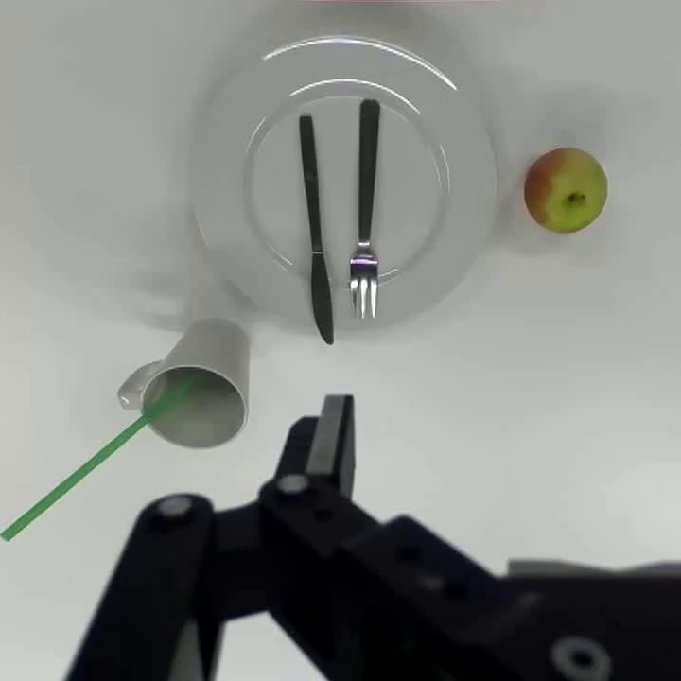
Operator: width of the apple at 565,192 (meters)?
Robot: 0.068m
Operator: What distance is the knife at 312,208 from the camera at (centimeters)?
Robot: 56.1cm
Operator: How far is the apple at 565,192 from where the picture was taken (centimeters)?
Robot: 51.9cm
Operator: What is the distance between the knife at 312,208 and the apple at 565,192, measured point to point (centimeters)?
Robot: 21.2cm
